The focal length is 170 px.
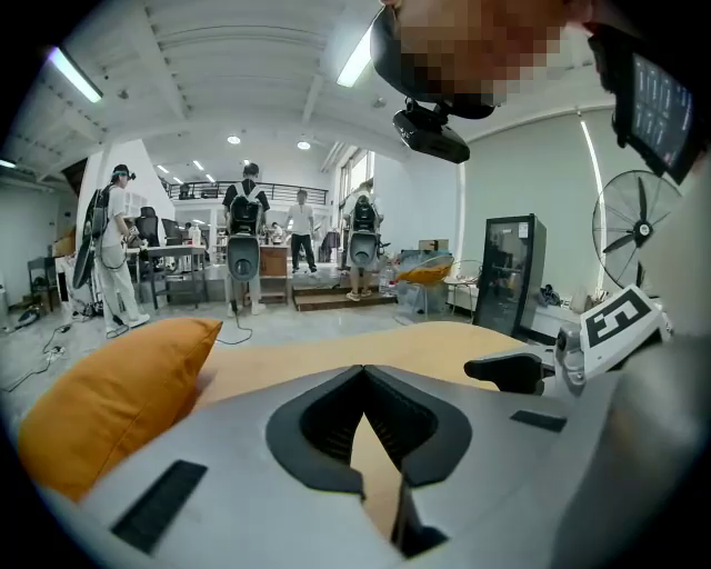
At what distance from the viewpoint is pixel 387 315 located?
1.837 m

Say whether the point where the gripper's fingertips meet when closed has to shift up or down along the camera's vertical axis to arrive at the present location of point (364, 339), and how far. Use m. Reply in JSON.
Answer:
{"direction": "down", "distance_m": 0.078}

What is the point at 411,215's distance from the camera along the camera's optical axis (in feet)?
8.697

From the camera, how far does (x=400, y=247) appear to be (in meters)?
2.959

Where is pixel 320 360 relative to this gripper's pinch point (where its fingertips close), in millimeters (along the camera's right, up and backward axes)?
(-81, -91, -180)

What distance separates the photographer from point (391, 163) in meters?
2.962

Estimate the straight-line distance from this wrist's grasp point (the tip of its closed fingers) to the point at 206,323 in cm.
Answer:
27.6

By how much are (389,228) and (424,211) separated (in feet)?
3.093

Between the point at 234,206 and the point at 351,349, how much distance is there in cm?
166.2

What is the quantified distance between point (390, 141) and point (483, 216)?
2.013m

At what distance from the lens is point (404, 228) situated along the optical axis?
2.818 meters

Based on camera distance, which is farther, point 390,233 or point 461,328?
point 390,233

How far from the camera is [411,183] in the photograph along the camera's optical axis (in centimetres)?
256.9

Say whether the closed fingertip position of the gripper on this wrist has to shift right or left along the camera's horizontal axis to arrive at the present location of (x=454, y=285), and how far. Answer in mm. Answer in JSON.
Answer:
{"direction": "right", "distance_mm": 968}

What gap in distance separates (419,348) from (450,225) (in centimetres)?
218.0

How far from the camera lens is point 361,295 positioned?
218.6 centimetres

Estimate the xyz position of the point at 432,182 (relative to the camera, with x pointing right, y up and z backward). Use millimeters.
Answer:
(1093, 1512, -2175)

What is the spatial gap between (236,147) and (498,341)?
18.966ft

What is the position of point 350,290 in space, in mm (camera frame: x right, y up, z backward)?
(-130, -103, -2296)

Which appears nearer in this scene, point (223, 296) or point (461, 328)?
point (461, 328)

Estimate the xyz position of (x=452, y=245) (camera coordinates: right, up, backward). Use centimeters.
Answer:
(122.5, 50.5, -201.5)

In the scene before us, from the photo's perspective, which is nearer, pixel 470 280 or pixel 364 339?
pixel 364 339

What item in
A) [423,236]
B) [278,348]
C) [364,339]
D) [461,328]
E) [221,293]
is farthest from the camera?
[423,236]

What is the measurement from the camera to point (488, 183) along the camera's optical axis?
1.616m

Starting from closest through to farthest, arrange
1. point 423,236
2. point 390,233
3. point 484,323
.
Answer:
point 484,323
point 423,236
point 390,233

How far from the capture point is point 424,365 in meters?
0.291

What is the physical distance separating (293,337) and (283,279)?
41.01 inches
